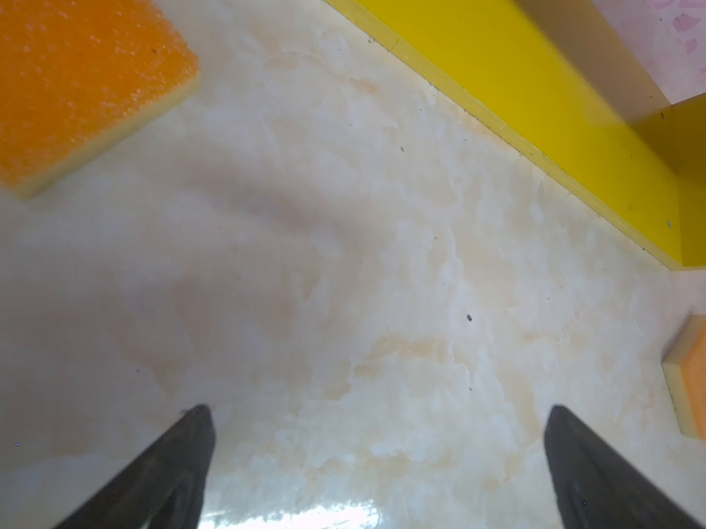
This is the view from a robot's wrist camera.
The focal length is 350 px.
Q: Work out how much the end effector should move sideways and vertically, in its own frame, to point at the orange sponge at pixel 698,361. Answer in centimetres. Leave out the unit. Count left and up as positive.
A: (-31.7, -17.4)
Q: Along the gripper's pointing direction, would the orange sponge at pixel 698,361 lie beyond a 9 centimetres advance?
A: yep
